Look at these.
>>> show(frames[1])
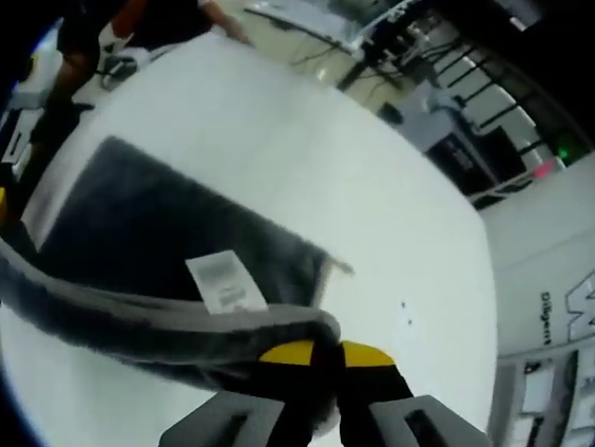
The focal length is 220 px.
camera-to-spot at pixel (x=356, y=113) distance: 18.8 inches
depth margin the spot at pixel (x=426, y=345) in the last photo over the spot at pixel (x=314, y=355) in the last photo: 8.4 inches
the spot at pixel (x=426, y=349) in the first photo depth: 11.8 inches
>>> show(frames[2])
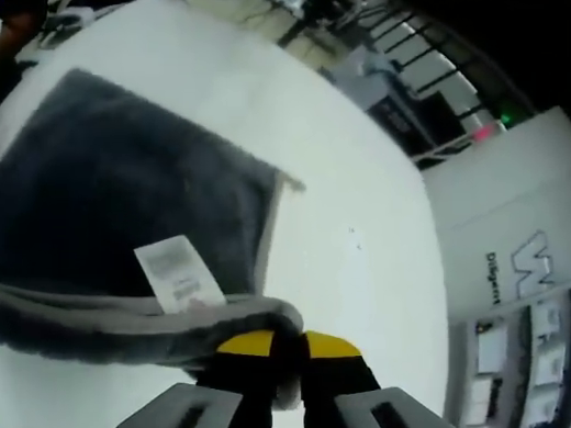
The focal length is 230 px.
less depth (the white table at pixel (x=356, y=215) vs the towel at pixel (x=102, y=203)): The towel
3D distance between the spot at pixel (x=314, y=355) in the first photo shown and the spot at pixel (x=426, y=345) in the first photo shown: 13.4 inches
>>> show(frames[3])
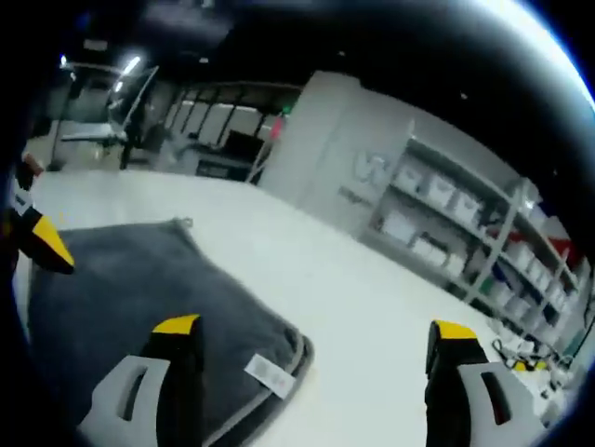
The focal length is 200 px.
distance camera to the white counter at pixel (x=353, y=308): 14.8 inches
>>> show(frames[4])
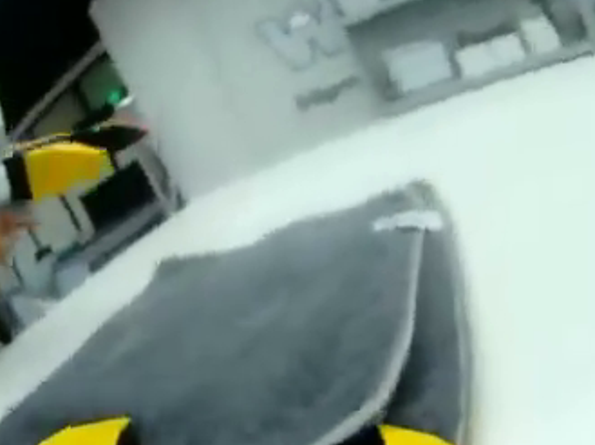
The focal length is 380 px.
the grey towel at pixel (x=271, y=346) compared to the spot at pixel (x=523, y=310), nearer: The spot at pixel (x=523, y=310)
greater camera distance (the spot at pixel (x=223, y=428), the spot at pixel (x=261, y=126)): The spot at pixel (x=261, y=126)
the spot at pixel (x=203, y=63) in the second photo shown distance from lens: 12.3 inches
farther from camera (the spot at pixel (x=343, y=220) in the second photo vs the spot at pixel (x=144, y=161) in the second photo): The spot at pixel (x=343, y=220) in the second photo
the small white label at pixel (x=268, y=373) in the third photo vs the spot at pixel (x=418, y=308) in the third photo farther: The spot at pixel (x=418, y=308) in the third photo
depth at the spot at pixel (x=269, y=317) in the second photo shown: 4.2 inches
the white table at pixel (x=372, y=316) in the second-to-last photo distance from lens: 14.5 inches
